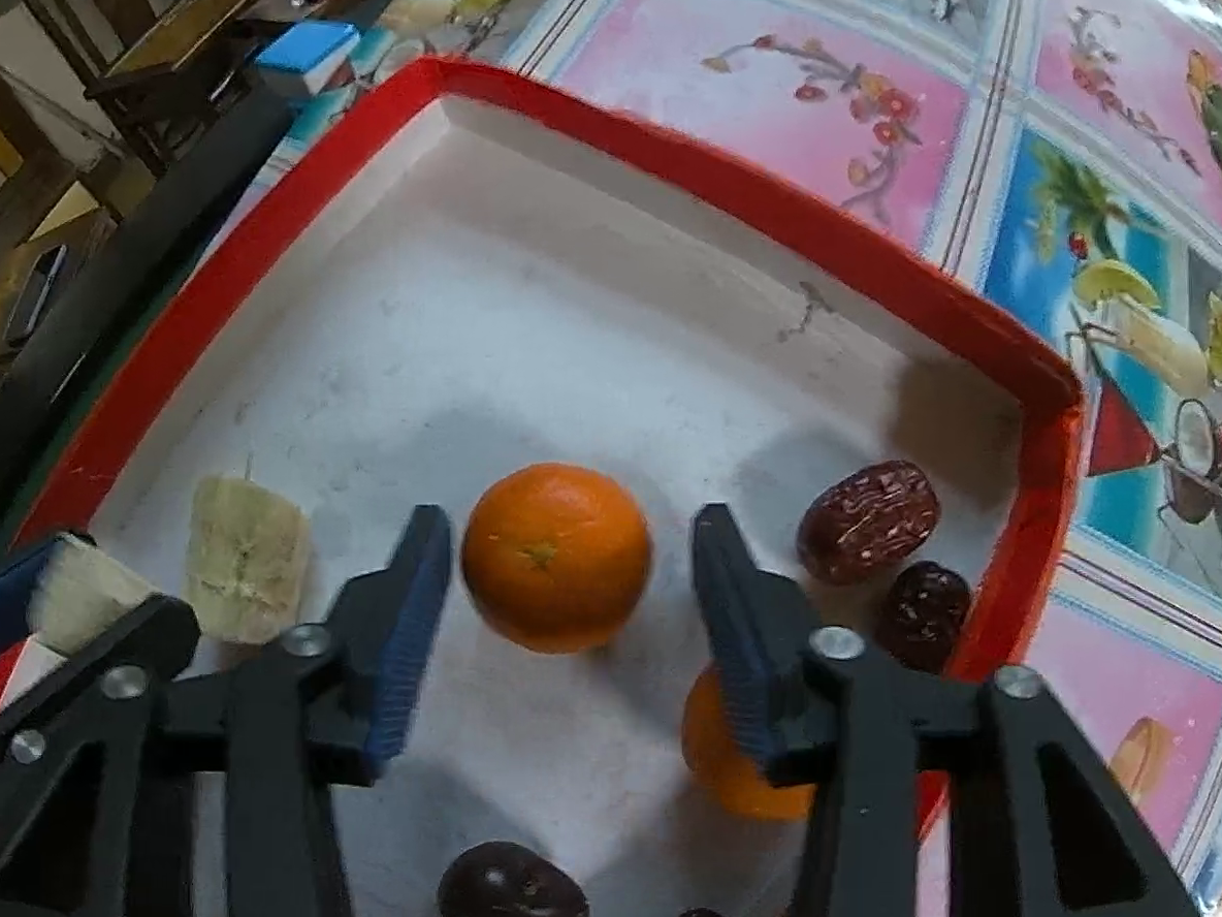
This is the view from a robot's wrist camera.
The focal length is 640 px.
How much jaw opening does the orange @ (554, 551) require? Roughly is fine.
~3 centimeters
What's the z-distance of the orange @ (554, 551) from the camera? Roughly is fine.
~10 centimeters
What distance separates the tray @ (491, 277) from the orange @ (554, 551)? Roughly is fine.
~8 centimeters
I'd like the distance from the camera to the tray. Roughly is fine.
~16 centimeters
